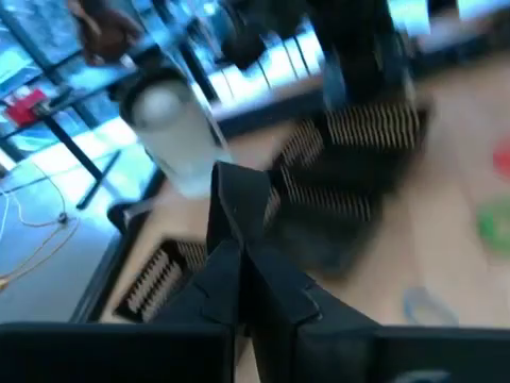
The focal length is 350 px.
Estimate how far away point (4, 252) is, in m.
2.97
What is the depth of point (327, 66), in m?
0.51
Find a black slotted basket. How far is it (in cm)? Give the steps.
Position in the image: (176, 261)
Edge pixels: (121, 315), (195, 242)
Span in pixels = √((195 − 121)² + (315 − 242)²) = 104 px
Physical span ≈ 11.6 cm
Distance from the camera = focal length × physical span ÷ span in pixels = 350 × 11.6 ÷ 104 = 39.0 cm
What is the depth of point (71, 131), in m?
3.95
